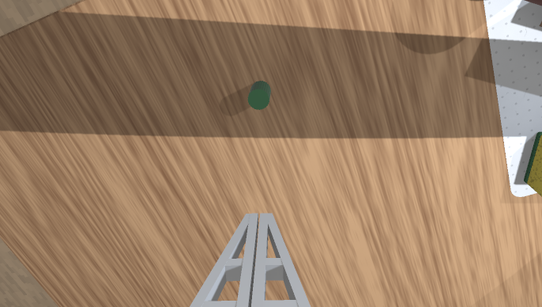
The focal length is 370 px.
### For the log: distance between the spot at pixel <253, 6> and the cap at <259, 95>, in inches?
3.4 inches

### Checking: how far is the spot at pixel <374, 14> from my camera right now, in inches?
13.9 inches or so.

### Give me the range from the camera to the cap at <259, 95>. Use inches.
Close to 14.3 inches.

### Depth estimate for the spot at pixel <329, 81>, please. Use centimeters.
Around 38.6 centimeters.

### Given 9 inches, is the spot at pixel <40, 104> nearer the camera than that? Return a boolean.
false

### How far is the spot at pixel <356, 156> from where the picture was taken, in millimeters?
It's 424 millimeters away.

